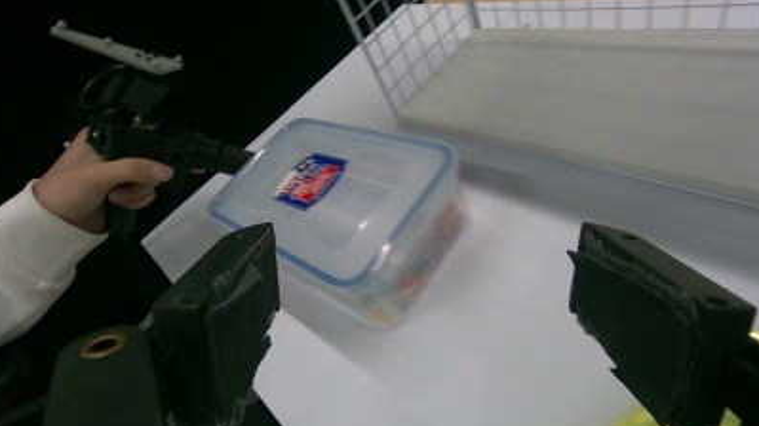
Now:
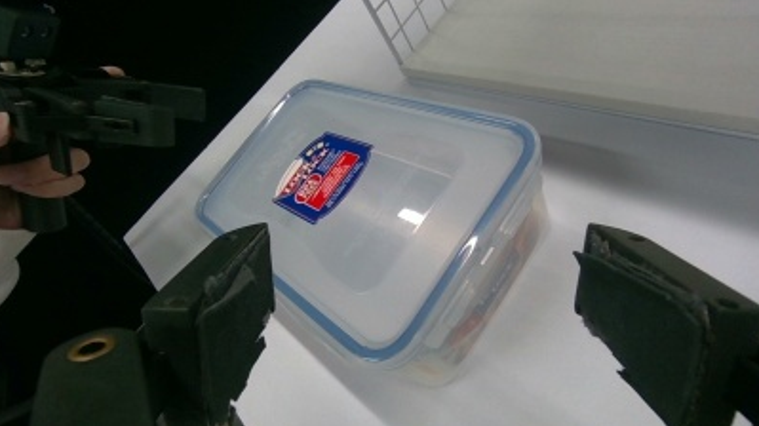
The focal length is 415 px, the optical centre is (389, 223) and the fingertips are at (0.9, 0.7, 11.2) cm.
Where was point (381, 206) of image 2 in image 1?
[351, 199]
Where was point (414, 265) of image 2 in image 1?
[370, 234]
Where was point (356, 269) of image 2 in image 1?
[333, 238]
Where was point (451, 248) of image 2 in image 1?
[395, 223]
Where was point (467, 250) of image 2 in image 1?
[406, 223]
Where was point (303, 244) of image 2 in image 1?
[296, 225]
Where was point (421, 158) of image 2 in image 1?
[379, 169]
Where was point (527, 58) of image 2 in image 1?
[489, 113]
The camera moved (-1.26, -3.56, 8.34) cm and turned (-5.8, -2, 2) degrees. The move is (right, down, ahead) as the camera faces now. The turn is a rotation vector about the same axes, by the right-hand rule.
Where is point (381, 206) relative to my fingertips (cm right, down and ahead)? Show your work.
In image 1: (351, 199)
Lens distortion: small
With the camera's turn undone = (351, 199) rotated by (5.8, 2, -2) degrees = (364, 158)
Parallax in y = 158 - 206 = -48 px
Pixels from centre = 158 - 223 = -65 px
Depth = (focal length * move down - pixels from centre * move ahead) / parallax = (415 * (-3.56) - (-65) * 8.34) / (-48) = (-1477.4 - (-542.1)) / (-48) = -935.3 / (-48) = 19.5 cm
Right of the camera = (x - centre x) * depth / focal length = (381 - 389) * 19.5 / 415 = -0.4 cm
Down from the camera = (y - centre y) * depth / focal length = (206 - 223) * 19.5 / 415 = -0.8 cm
From the fingertips = (right, down, depth) - fingertips = (-0.4, -0.8, 19.5) - (0.9, 0.7, 11.2) = (-1.3, -1.5, 8.3) cm
Between the fingers? no
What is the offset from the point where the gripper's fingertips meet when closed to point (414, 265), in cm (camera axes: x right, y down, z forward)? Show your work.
In image 1: (370, 234)
Lens distortion: small
With the camera's turn undone = (370, 234) rotated by (5.8, 2, -2) degrees = (384, 192)
Parallax in y = 192 - 265 = -73 px
Pixels from centre = 192 - 223 = -31 px
Depth = (focal length * move down - pixels from centre * move ahead) / parallax = (415 * (-3.56) - (-31) * 8.34) / (-73) = (-1477.4 - (-258.54)) / (-73) = -1218.86 / (-73) = 16.7 cm
Right of the camera = (x - centre x) * depth / focal length = (414 - 389) * 16.7 / 415 = 1.0 cm
Down from the camera = (y - centre y) * depth / focal length = (265 - 223) * 16.7 / 415 = 1.7 cm
From the fingertips = (right, down, depth) - fingertips = (1.0, 1.7, 16.7) - (0.9, 0.7, 11.2) = (0.1, 1.0, 5.5) cm
Between the fingers? no
